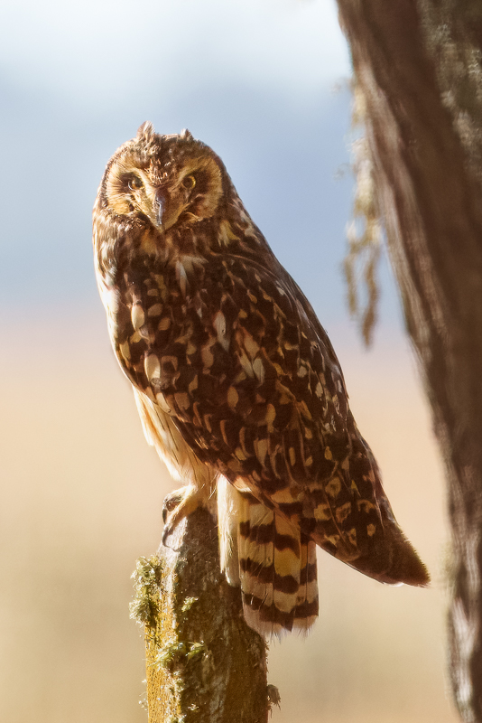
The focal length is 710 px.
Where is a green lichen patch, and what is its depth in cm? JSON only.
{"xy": [145, 591], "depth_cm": 48.8}
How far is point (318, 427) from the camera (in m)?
0.459
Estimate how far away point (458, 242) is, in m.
0.219
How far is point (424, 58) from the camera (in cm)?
22.2
